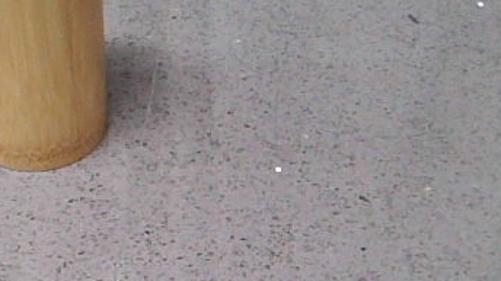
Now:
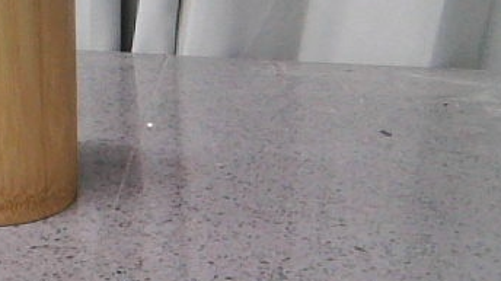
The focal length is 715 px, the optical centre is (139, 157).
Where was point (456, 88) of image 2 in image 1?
out of view
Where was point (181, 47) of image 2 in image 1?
out of view
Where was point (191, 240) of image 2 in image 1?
[212, 189]
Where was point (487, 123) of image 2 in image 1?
out of view
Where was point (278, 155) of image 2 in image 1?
[302, 57]
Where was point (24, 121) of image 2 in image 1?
[56, 94]
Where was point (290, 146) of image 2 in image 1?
[314, 43]
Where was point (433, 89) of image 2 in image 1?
out of view
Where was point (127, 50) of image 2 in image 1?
out of view
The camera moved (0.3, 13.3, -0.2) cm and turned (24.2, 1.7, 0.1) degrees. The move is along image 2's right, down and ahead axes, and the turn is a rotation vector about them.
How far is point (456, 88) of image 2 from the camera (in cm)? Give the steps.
Match in image 1: out of view, so can't triangulate
Estimated depth: about 59.9 cm
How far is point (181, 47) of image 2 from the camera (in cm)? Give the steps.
Match in image 1: out of view, so can't triangulate
Estimated depth: about 68.6 cm
